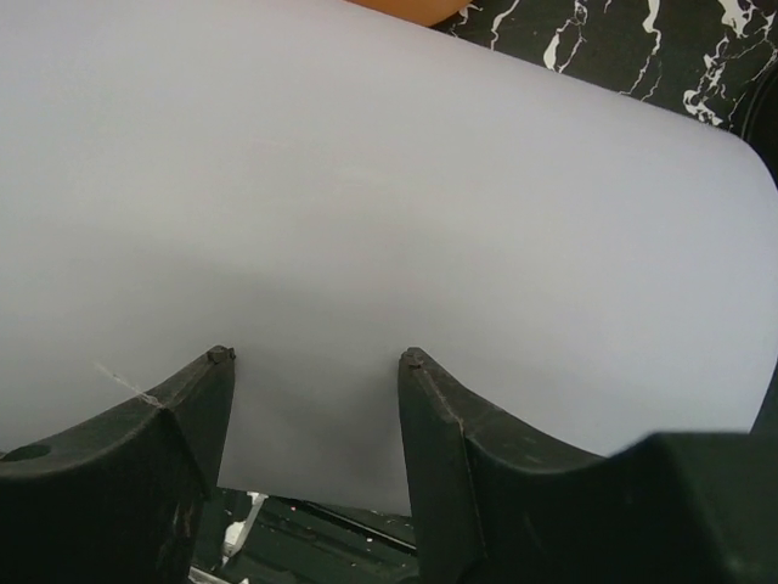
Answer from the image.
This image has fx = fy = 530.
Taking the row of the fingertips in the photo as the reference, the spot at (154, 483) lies below it.
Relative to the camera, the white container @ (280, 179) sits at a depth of 5.9 in.
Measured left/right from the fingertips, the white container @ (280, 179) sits 0.3 in left.
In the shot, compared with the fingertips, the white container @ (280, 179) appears higher.
